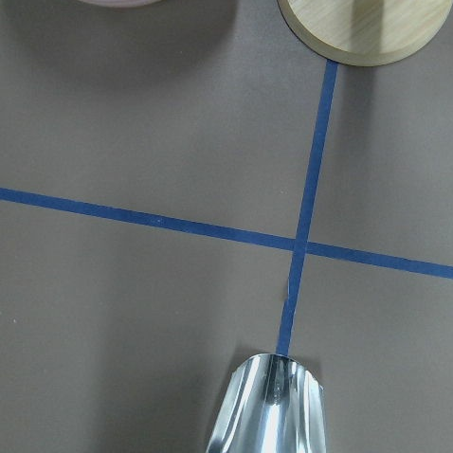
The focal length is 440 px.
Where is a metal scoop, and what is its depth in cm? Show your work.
Position in the image: (273, 407)
Endpoints: (223, 403), (322, 403)
Size in pixels = 322 − 223 = 99 px
Real size ≈ 7.7 cm
Depth = focal length × real size ÷ size in pixels = 440 × 7.7 ÷ 99 = 34.2 cm
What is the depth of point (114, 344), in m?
0.36
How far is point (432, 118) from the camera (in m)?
0.37
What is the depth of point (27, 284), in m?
0.36
